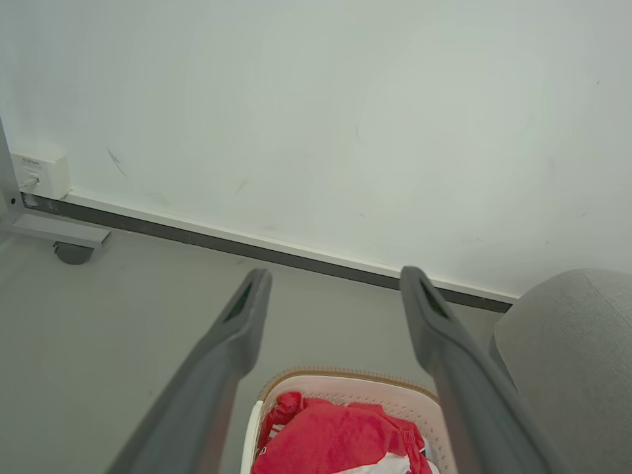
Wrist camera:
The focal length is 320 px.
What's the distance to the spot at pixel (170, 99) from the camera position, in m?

0.617 m.

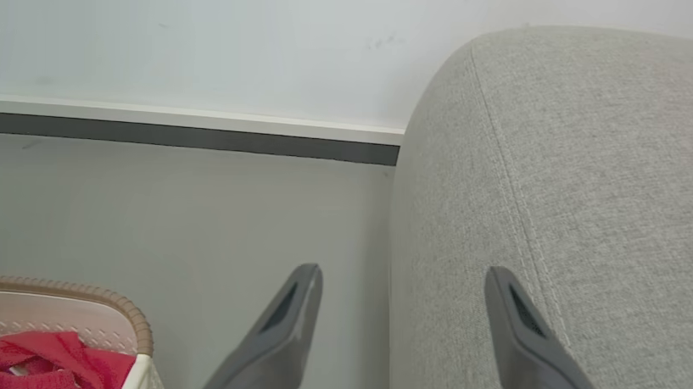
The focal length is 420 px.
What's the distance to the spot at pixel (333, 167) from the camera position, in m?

0.710 m.

